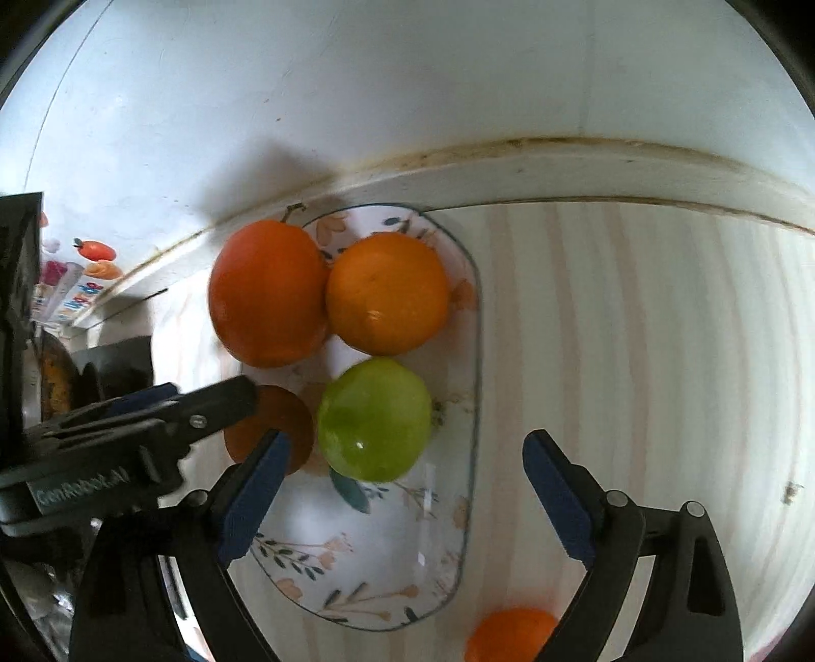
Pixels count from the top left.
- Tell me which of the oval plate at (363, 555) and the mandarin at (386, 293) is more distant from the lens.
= oval plate
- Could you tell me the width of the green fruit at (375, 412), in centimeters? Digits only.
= 5.4
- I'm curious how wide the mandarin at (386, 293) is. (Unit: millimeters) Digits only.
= 61
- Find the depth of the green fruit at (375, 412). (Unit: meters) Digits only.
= 0.134
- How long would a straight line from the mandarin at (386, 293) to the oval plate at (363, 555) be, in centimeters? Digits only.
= 16.2
